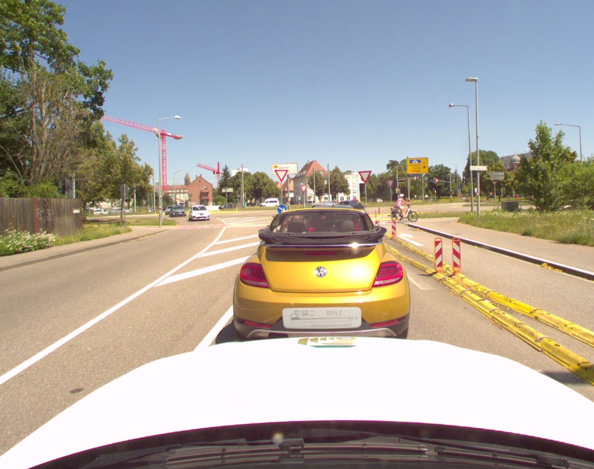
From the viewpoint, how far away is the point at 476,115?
19.5 meters

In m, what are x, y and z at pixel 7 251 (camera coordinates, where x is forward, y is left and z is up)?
(13.22, 9.71, -0.50)

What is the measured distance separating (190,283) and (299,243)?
13.8 feet

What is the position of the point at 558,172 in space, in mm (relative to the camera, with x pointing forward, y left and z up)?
(22256, -17028, 3982)

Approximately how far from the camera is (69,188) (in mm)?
19847

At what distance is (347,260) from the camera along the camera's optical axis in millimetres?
3531

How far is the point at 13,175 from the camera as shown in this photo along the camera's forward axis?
17.5m

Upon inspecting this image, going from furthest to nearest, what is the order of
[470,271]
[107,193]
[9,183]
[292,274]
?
[107,193] → [9,183] → [470,271] → [292,274]

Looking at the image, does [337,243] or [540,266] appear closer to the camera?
[337,243]

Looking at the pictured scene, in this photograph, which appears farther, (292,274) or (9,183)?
(9,183)

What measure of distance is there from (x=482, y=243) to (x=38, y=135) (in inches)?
855

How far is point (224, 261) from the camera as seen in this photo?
393 inches

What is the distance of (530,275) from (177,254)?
386 inches

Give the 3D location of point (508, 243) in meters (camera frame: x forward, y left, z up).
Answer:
(10.82, -6.53, -0.27)

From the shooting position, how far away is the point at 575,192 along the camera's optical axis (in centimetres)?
2181

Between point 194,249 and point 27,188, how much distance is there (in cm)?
939

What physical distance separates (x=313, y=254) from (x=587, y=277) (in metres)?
6.15

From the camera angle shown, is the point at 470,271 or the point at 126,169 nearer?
the point at 470,271

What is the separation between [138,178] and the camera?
36921 millimetres

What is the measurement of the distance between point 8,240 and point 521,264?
52.9 feet

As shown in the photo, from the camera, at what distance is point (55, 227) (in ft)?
56.8

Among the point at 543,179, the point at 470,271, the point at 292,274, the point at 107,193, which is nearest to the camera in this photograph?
the point at 292,274

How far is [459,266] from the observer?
26.6ft
